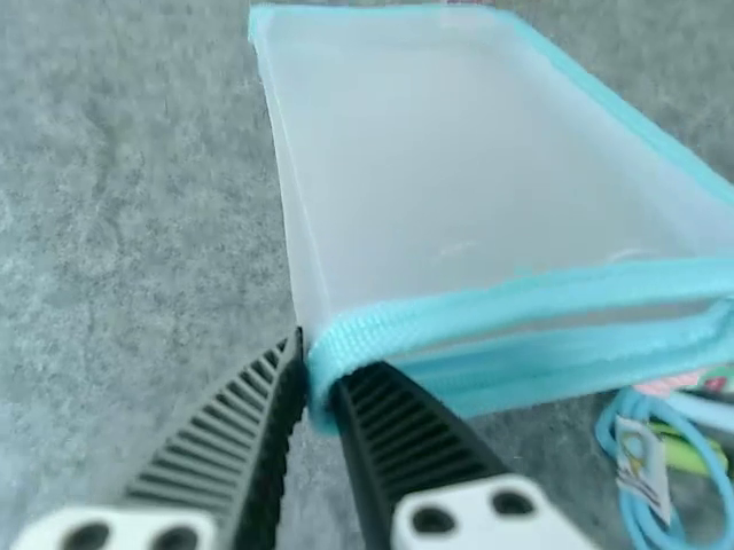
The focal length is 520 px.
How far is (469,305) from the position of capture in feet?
0.368

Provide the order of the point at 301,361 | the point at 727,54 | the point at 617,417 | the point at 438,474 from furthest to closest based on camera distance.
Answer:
the point at 727,54 > the point at 617,417 > the point at 301,361 > the point at 438,474

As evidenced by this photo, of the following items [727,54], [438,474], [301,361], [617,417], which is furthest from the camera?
[727,54]

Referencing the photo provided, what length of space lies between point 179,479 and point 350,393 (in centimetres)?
3.4

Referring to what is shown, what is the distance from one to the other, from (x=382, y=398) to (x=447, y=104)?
0.162m

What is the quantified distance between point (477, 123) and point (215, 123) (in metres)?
0.117

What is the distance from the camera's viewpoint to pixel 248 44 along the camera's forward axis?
0.245 meters

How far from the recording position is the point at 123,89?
9.36 inches

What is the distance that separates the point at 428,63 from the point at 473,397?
0.170 metres

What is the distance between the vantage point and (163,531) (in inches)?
2.76

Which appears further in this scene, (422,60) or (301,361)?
(422,60)

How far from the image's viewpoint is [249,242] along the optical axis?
0.224m

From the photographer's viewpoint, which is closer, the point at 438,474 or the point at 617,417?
the point at 438,474

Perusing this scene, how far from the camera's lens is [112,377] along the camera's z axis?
211 millimetres

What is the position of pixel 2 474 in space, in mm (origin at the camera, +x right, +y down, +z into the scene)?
(-143, 77, 203)

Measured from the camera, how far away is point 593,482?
0.205 m

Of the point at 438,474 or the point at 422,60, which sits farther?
the point at 422,60

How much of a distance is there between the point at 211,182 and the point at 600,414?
191mm

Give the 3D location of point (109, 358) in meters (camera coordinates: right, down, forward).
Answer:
(-0.105, 0.032, 0.213)

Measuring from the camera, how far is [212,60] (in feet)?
0.793

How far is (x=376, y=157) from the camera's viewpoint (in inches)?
7.88

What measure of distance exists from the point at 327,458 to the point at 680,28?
26.1 centimetres

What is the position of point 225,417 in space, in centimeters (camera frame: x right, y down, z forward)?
(-2.5, 2.5, 9.2)
